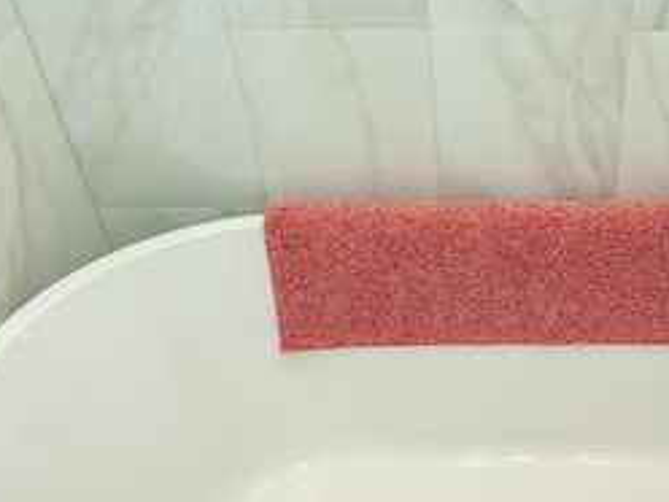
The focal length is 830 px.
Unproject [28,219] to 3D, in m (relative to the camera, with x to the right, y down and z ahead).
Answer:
(-0.43, -0.03, 1.37)

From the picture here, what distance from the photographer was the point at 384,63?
1291 millimetres

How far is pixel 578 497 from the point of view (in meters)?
1.35

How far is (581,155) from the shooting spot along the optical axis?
4.27ft

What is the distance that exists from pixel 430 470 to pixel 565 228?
19.9 inches

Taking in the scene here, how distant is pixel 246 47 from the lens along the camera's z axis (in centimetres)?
132

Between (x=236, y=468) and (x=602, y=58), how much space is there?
0.90 metres

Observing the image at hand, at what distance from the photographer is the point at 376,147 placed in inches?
53.5

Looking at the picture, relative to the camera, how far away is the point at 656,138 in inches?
49.5

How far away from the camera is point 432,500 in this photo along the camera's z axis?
1.40m

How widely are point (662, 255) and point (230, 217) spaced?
28.3 inches

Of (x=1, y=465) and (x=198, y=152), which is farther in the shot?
(x=198, y=152)

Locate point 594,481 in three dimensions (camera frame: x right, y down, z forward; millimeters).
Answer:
(454, 403, 1364)

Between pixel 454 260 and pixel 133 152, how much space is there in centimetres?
54

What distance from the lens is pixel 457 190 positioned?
1373 millimetres

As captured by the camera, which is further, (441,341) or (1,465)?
(441,341)

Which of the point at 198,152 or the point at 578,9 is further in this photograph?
the point at 198,152

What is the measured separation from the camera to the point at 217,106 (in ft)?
4.52

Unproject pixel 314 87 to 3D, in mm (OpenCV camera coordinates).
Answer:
(-19, -239, 1332)

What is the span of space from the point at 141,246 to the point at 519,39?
2.16ft

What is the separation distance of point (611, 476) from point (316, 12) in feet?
2.90
